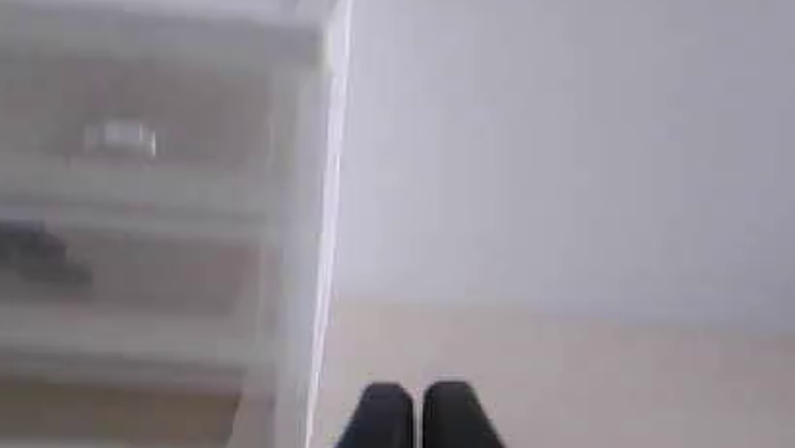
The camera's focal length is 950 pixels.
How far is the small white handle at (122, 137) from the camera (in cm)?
42.9
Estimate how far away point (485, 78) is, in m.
0.649
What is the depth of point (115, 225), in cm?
45.8
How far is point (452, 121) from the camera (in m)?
0.661
